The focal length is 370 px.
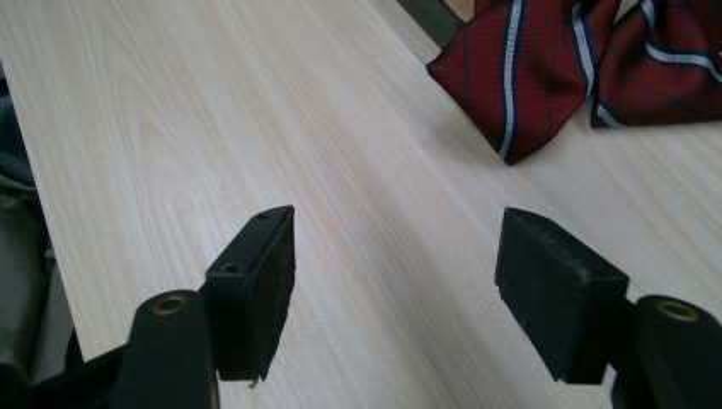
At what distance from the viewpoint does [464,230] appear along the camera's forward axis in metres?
0.168

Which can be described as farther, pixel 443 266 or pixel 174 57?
pixel 174 57

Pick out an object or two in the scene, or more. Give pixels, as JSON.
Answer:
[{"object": "striped tie", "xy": [528, 77]}]

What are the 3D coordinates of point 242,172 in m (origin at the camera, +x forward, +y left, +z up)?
(0.192, 0.061, 0.016)

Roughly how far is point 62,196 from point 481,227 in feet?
0.730

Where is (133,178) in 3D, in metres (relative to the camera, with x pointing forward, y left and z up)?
(0.200, 0.123, 0.014)

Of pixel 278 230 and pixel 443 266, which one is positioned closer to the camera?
pixel 278 230

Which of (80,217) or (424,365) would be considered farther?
(80,217)

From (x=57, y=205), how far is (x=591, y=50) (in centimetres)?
27.9

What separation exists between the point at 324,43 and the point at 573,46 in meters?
0.125

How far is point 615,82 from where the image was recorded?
0.161 m

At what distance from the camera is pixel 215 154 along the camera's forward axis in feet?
0.647

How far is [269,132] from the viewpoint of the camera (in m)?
0.197

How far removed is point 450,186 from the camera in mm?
175

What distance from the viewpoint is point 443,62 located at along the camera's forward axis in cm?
15.6

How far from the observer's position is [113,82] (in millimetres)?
223

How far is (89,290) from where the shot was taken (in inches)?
7.22

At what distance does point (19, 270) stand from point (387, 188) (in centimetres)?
26.2
